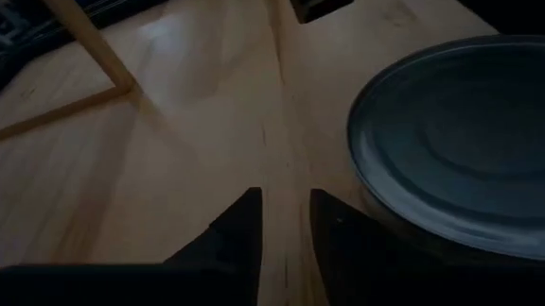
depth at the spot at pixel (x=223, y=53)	24.9 cm
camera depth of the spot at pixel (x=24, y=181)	22.1 cm
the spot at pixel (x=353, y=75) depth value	17.7 cm
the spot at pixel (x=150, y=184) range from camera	17.3 cm
